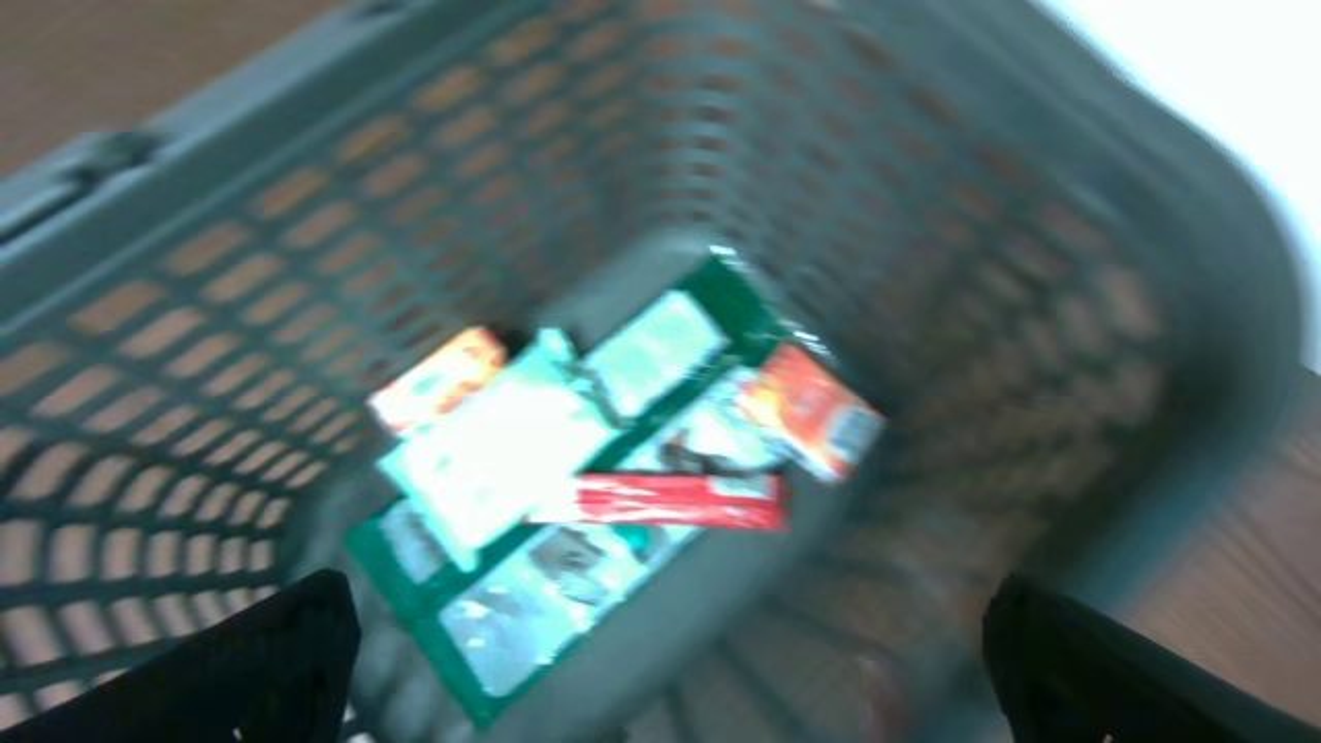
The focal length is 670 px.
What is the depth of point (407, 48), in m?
0.24
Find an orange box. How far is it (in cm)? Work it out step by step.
Pixel: (795, 401)
Edges: (759, 369), (861, 456)
Size in pixels = √((861 - 759)² + (456 - 369)²) = 134 px
Physical size ≈ 8.2 cm
Distance = focal length · physical size / size in pixels = 670 · 8.2 / 134 = 41.0 cm
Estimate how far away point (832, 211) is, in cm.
35.8
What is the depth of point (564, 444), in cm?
40.1
